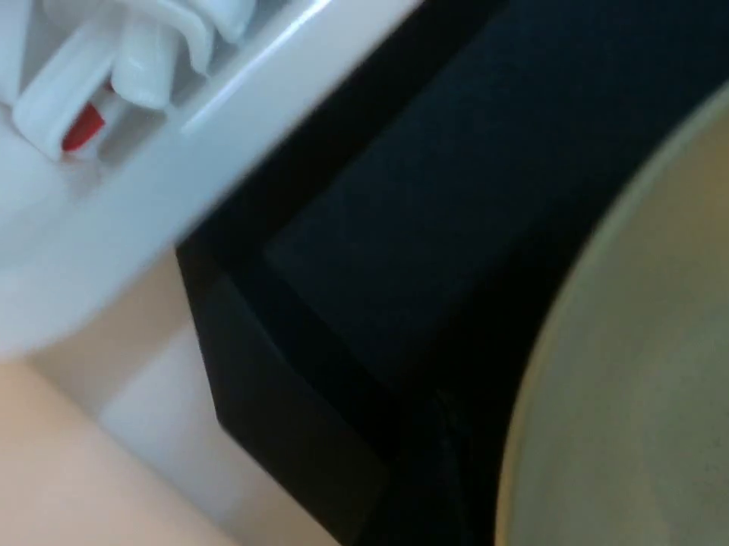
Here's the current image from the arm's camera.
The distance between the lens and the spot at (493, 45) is 207mm.
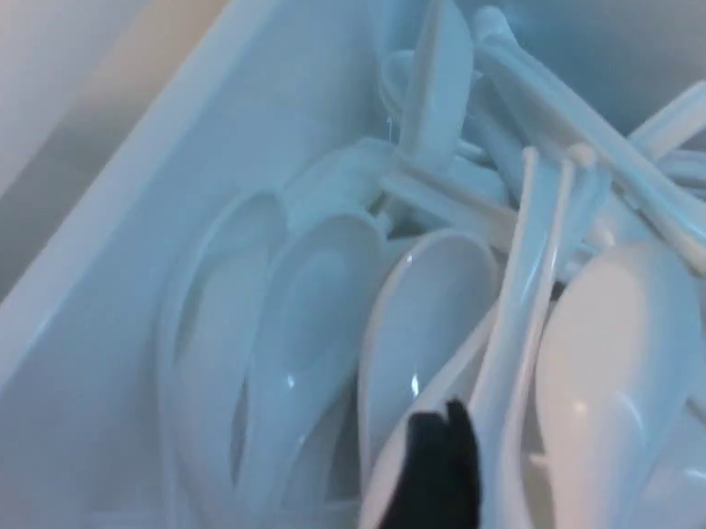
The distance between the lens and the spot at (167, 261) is 231mm.
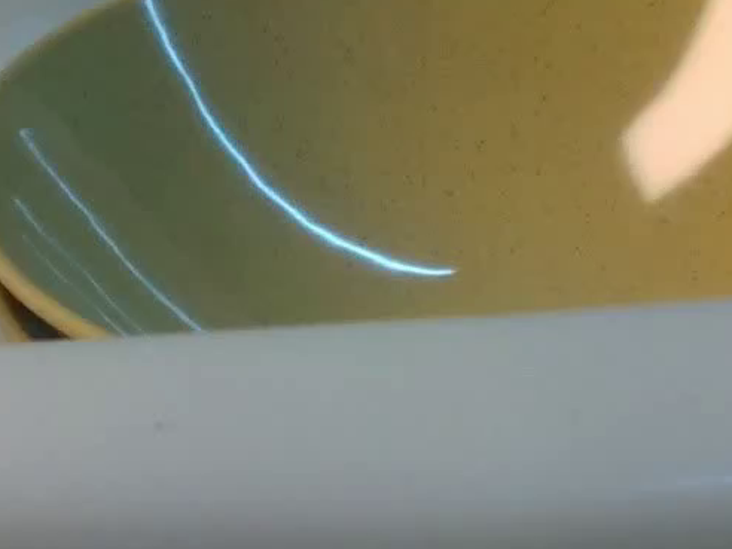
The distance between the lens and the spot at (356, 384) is 125mm.
